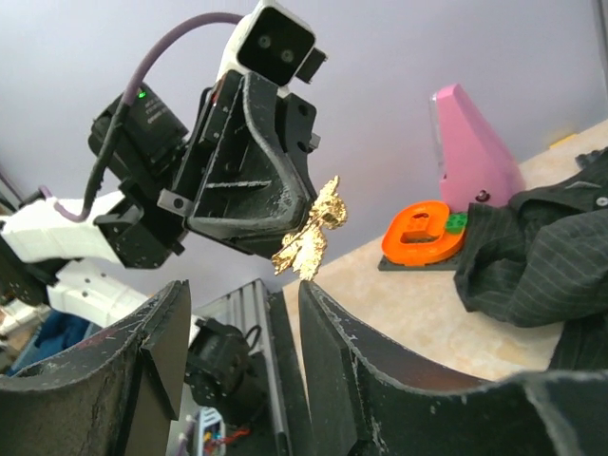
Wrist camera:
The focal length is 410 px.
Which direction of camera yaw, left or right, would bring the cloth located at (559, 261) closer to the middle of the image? right
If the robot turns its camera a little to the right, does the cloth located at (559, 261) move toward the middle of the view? yes
